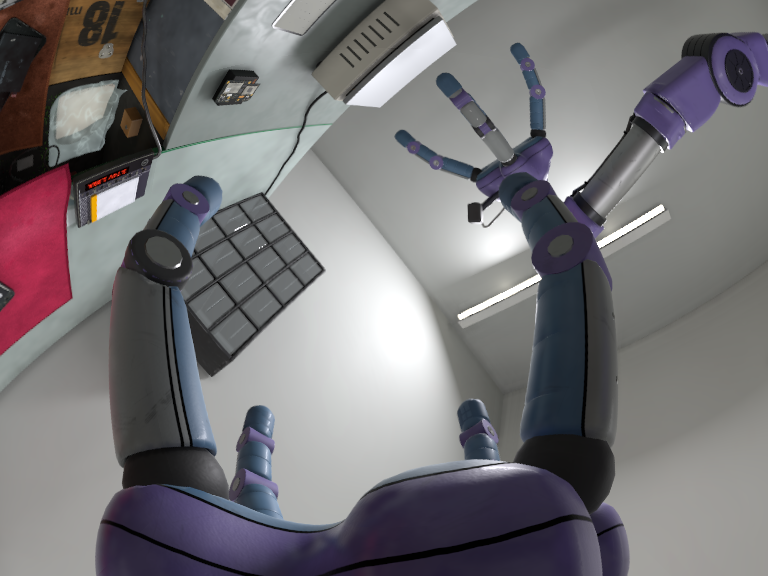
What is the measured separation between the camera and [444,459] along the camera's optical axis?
1.09 meters

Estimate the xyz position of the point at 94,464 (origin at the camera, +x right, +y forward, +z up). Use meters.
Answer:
(-0.572, 0.331, -0.349)

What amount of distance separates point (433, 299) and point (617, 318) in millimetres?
1012

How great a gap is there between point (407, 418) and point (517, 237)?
90.4cm

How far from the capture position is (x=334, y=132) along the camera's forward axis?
4.314 feet

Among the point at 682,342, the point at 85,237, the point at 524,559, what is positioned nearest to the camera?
the point at 524,559

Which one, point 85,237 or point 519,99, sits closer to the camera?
point 85,237

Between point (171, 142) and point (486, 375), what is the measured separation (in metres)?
1.79

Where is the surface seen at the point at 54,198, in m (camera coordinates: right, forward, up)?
(-0.365, 0.183, 0.099)

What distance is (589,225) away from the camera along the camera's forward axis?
0.35m

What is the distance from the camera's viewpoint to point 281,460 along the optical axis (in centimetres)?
65.7

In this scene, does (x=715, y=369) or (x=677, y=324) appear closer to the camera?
(x=715, y=369)

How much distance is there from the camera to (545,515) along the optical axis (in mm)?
22

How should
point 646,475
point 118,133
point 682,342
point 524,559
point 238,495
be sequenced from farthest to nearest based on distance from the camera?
1. point 682,342
2. point 646,475
3. point 118,133
4. point 238,495
5. point 524,559

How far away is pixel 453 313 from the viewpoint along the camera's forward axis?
159.2cm

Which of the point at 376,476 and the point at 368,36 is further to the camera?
the point at 376,476

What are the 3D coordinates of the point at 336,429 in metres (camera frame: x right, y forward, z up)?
(-0.140, 0.824, -0.416)

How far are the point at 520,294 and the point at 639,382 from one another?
30.92 inches

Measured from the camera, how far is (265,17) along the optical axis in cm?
22.9

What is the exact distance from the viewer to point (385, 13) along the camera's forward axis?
1.049 feet

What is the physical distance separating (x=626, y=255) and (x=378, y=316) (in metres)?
1.18

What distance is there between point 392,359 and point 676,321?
60.77 inches

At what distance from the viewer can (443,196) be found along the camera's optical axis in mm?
1306
